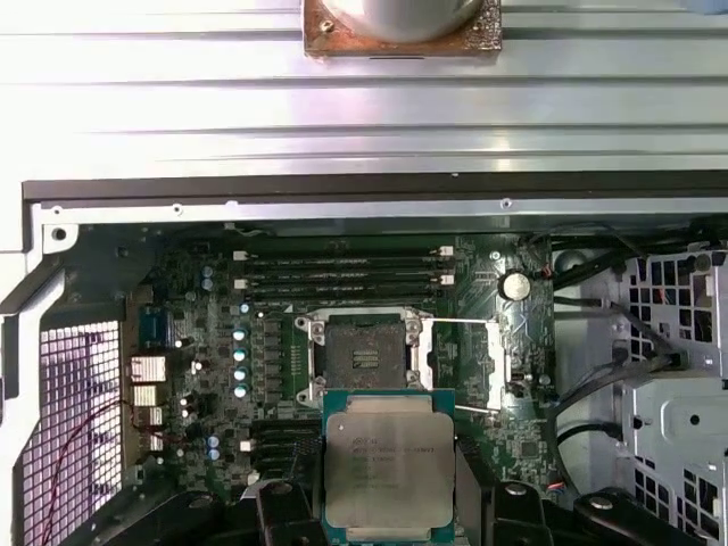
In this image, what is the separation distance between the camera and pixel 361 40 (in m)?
0.35

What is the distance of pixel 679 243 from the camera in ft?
1.00

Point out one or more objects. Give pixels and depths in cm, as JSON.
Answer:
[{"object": "held cpu", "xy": [389, 466], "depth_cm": 14.9}]

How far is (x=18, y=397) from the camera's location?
198 mm

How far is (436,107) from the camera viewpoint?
1.192ft

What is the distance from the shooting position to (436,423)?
150mm

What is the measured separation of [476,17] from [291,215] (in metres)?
0.27

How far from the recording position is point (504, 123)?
36.3 cm

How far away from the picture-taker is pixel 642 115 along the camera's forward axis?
36.3 cm

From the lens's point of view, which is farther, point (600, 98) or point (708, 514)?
point (600, 98)

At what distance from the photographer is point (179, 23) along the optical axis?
1.178 feet

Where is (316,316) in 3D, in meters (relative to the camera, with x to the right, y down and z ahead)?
(-0.033, 0.029, 0.333)

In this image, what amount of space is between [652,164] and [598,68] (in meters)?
0.09

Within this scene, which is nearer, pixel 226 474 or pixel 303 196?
pixel 303 196

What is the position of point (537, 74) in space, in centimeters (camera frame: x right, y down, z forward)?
(14.3, -16.5, 36.4)

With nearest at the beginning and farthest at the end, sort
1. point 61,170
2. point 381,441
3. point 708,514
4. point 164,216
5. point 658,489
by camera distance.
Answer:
point 381,441 < point 164,216 < point 708,514 < point 658,489 < point 61,170

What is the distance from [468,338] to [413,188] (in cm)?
18.1

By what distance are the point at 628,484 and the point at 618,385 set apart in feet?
0.25
